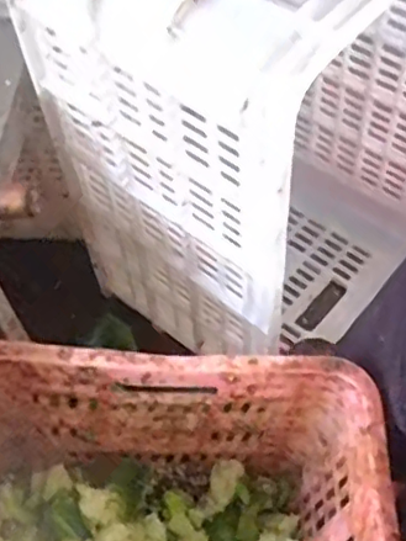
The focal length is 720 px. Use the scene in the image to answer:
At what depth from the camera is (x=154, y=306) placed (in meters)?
0.852

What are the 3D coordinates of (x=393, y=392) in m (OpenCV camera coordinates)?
(0.156, 0.100, 0.581)

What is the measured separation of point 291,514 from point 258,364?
231 mm

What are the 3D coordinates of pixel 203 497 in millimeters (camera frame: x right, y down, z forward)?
(0, 247, 776)

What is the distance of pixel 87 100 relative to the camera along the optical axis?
639 millimetres

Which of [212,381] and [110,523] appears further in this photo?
[110,523]

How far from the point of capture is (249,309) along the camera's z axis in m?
0.676

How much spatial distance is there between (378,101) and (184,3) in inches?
16.50

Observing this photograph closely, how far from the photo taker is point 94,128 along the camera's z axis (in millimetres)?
660

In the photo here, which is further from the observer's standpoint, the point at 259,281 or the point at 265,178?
the point at 259,281

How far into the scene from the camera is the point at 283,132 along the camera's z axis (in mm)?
486

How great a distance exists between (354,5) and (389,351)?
268 mm

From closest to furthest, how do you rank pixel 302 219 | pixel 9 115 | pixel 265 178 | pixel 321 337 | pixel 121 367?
pixel 265 178, pixel 121 367, pixel 9 115, pixel 321 337, pixel 302 219

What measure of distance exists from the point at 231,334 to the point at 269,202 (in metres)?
0.263

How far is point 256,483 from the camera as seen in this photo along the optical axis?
772mm

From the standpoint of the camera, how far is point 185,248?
2.290ft

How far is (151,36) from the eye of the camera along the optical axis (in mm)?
512

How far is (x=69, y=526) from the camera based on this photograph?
67.8 cm

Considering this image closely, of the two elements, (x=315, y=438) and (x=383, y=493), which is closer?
(x=383, y=493)

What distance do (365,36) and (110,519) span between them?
0.581 metres

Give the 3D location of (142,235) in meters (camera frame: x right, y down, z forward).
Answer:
(-0.062, -0.035, 0.744)

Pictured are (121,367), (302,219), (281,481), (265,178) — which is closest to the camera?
(265,178)

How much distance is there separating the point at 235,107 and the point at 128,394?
0.259 m
